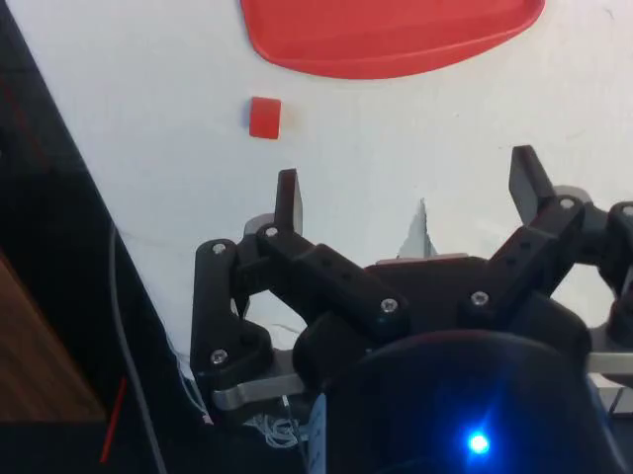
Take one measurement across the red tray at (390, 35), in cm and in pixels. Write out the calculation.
True span ~ 22.9 cm
Opposite edges: (249, 39), (508, 39)
Apparent span = 508 - 249 = 259 px
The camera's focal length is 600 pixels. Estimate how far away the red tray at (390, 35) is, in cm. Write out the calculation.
Distance = focal length * true span / apparent span = 600 * 22.9 / 259 = 53.1 cm
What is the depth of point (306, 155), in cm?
65.8
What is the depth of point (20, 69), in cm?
148.0
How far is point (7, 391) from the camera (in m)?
1.129
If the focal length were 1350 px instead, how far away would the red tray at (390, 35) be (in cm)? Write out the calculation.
Distance = focal length * true span / apparent span = 1350 * 22.9 / 259 = 119.4 cm
